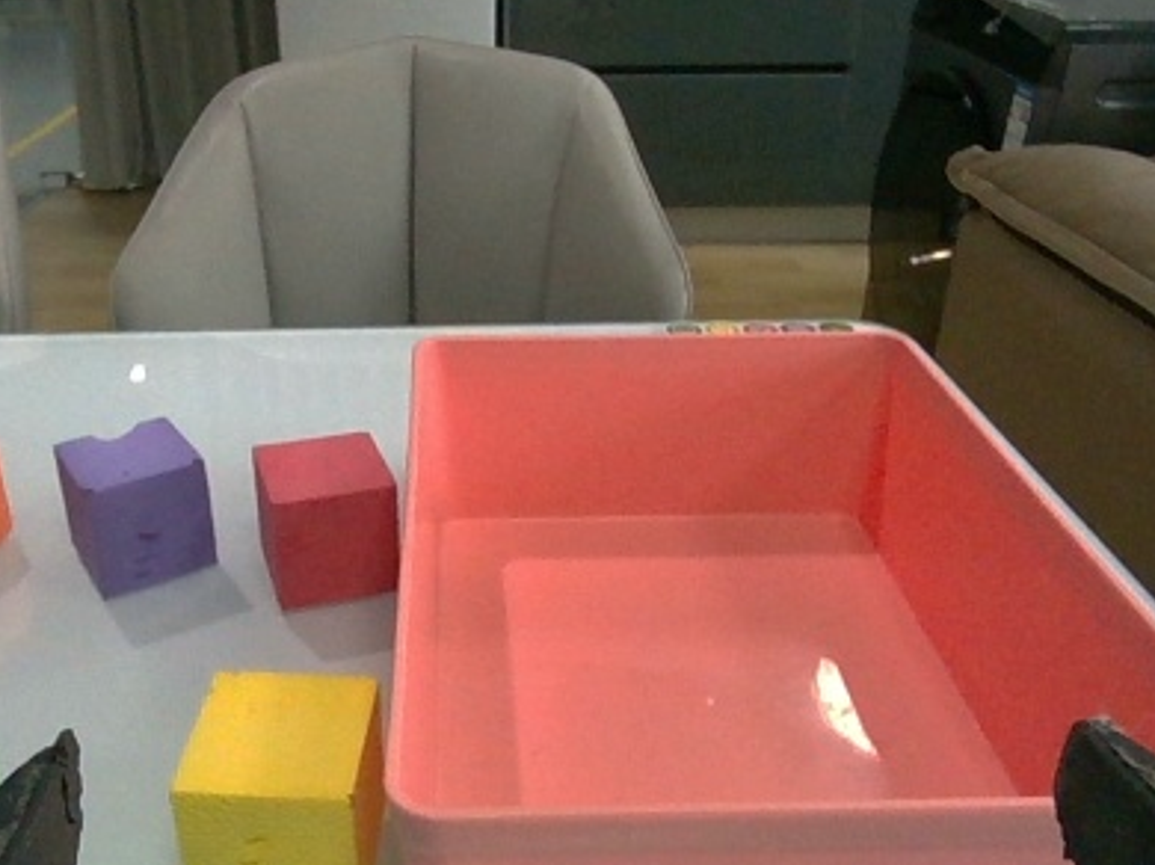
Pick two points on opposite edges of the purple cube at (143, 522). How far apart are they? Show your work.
True size ≈ 7.5 cm
Edge pixels: (121, 437), (159, 583)
Apparent size = √((159 − 121)² + (583 − 437)²) = 151 px
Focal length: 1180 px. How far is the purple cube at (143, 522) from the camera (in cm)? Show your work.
Depth = focal length × true size / apparent size = 1180 × 7.5 / 151 = 58.6 cm
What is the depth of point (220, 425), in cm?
74.4
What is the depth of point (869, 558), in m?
0.591
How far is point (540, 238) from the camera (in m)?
1.034
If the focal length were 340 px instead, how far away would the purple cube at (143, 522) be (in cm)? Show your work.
Depth = focal length × true size / apparent size = 340 × 7.5 / 151 = 16.9 cm
